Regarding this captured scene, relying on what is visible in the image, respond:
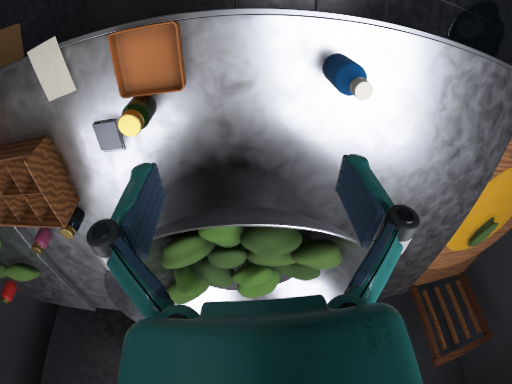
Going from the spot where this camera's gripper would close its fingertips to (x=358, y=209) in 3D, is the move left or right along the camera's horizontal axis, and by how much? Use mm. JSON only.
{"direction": "right", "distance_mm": 51}

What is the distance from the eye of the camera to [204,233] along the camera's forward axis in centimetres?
60.2

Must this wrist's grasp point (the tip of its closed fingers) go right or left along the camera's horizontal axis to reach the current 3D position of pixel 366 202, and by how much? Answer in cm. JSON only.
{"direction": "right", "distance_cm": 5.1}

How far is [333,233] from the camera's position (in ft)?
1.495

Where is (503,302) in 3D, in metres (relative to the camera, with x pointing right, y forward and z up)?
(2.171, 1.376, -0.969)

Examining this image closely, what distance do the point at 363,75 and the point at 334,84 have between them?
2.07 inches

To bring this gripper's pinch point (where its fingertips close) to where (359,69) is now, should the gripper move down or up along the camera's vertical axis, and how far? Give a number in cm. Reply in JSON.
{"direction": "up", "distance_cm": 18.8}

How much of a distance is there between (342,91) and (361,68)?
0.170ft

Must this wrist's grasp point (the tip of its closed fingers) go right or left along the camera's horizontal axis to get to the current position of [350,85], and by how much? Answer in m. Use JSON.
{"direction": "right", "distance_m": 0.148}

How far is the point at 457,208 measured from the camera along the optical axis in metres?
0.760

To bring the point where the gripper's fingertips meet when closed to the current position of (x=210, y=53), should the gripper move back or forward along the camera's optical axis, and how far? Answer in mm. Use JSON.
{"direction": "forward", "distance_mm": 279}

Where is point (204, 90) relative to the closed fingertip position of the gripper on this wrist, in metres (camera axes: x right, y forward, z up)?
(-0.096, 0.327, 0.185)

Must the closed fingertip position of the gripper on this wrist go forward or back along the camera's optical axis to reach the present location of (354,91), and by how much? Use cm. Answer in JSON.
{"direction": "forward", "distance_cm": 21.0}

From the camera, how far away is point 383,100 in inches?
19.24

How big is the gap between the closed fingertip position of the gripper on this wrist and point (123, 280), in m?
0.082

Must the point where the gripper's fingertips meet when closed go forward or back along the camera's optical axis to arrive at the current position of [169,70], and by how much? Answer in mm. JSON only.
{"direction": "forward", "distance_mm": 290}

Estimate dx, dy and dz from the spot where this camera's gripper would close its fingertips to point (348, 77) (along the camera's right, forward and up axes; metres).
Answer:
(0.148, 0.227, 0.172)

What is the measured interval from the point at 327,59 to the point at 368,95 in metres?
0.126

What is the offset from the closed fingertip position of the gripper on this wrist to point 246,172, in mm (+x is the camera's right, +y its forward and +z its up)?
(-19, 467, 37)

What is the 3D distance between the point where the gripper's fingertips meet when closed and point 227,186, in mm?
497
